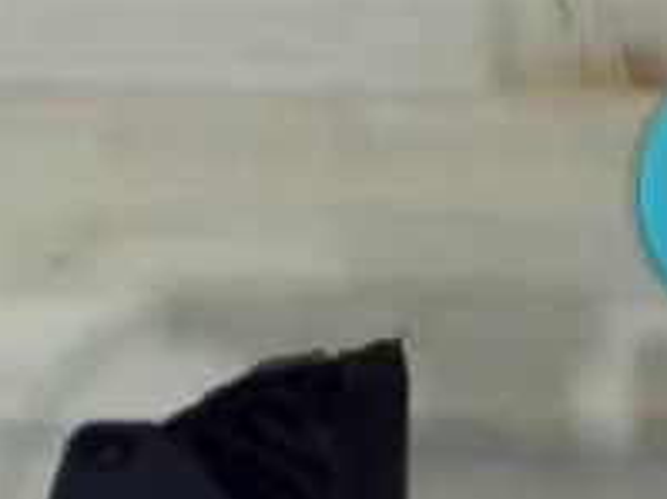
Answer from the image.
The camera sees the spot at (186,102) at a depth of 503 mm.
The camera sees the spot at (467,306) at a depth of 494 mm.
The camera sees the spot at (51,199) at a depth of 500 mm.
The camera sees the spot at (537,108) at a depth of 501 mm.
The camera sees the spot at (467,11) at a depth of 505 mm.
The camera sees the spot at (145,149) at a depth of 501 mm.
